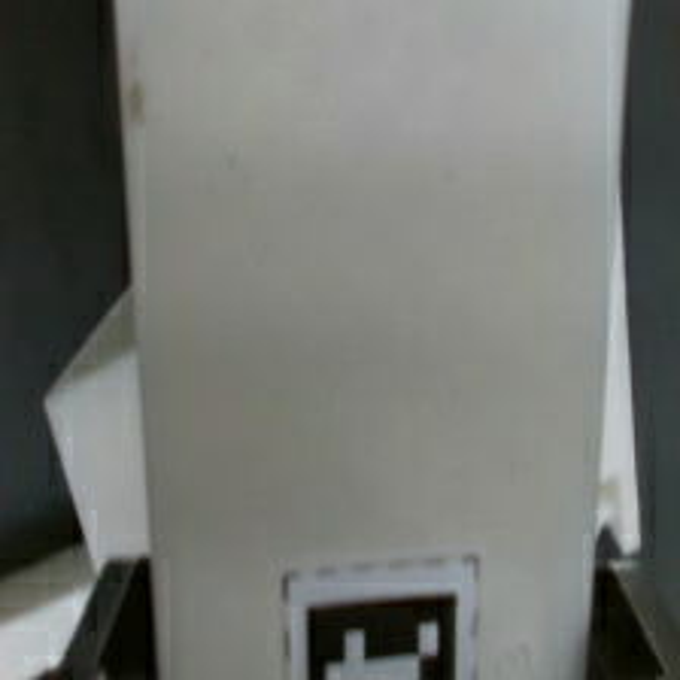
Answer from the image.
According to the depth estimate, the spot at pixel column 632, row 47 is twenty-two centimetres from the camera.
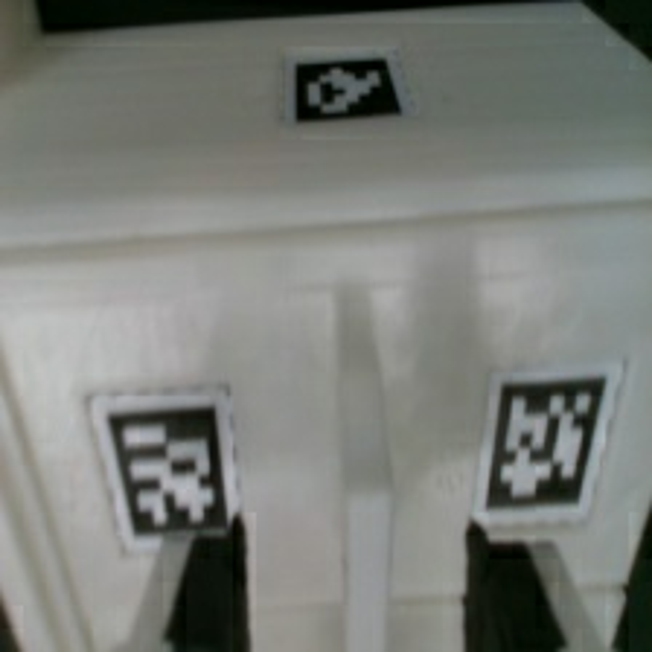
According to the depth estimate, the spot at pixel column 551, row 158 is seven centimetres from the camera.
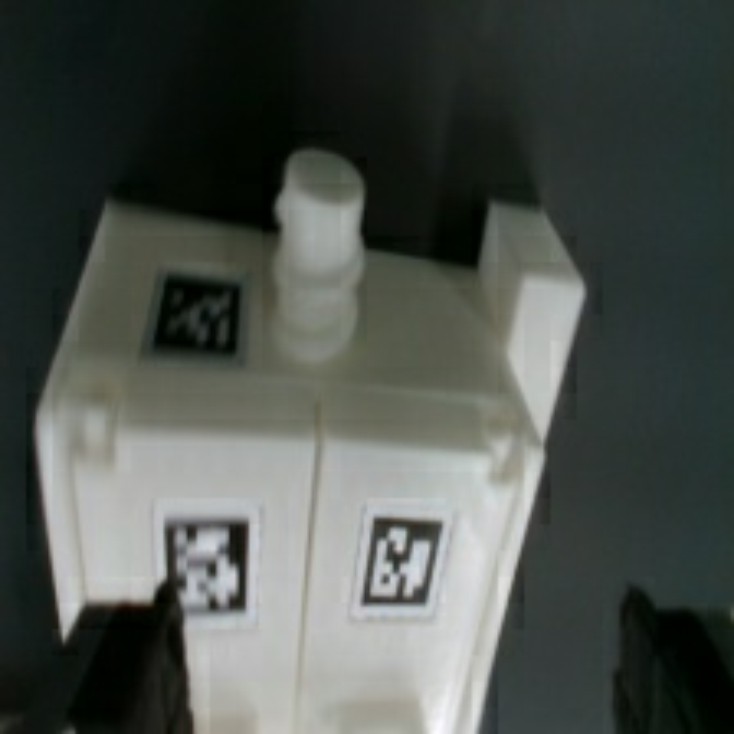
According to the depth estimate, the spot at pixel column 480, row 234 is eighteen centimetres from the camera.
